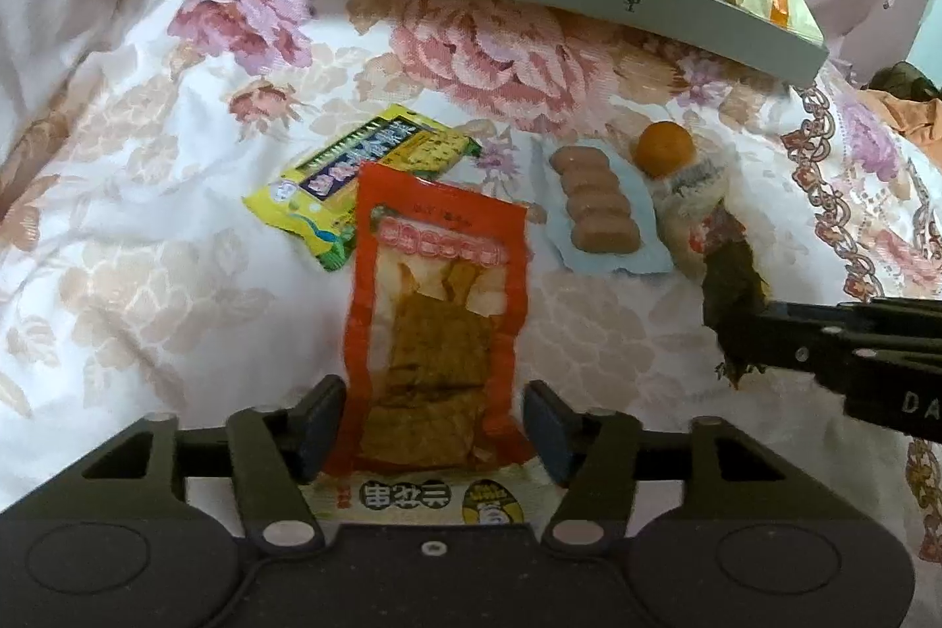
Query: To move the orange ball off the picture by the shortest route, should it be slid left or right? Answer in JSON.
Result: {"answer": "right"}
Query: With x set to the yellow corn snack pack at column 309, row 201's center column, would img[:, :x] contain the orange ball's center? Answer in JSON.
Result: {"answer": "no"}
